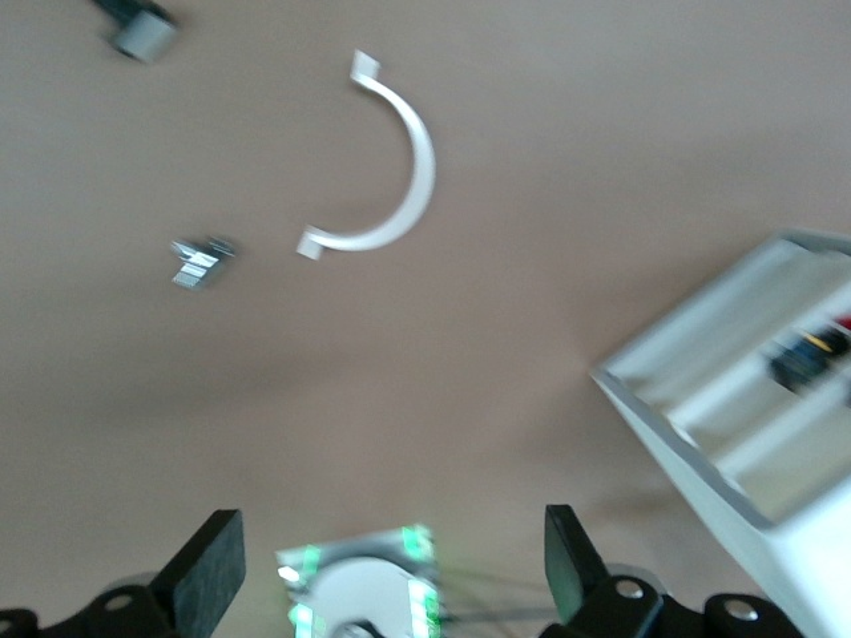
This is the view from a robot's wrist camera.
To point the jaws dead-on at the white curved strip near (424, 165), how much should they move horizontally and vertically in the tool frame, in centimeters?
right: 0.5 centimetres, up: 18.8 centimetres
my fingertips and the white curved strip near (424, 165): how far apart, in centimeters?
about 40.5 centimetres
